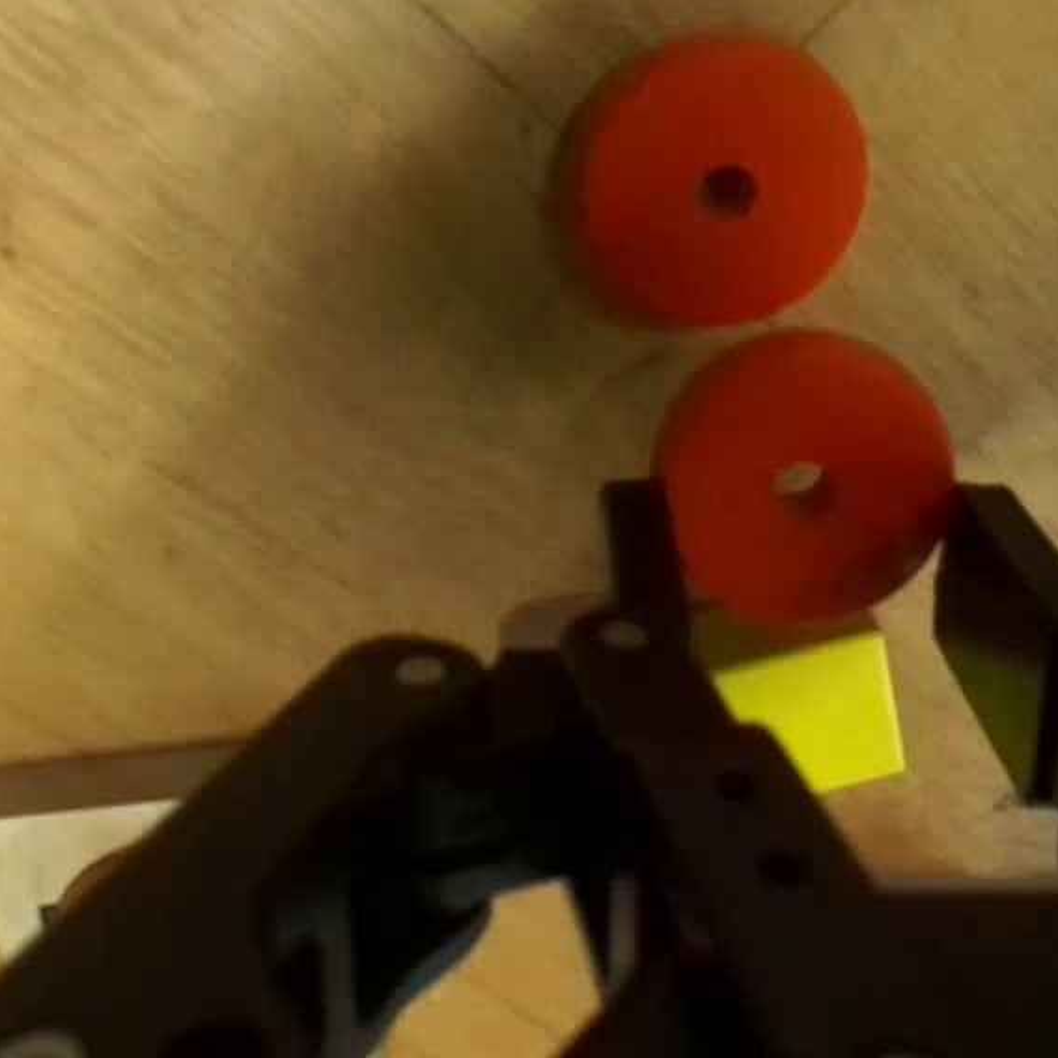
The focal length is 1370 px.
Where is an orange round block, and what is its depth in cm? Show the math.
Position in the image: (792, 396)
Endpoints: (765, 335), (850, 614)
Span in pixels = √((850 - 765)² + (614 - 335)²) = 292 px
Physical span ≈ 3.6 cm
Depth = focal length × physical span / span in pixels = 1370 × 3.6 / 292 = 16.9 cm
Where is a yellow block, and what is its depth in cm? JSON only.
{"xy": [831, 723], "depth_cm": 19.9}
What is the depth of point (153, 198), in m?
0.17
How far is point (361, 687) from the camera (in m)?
0.12
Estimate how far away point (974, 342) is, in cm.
19.1
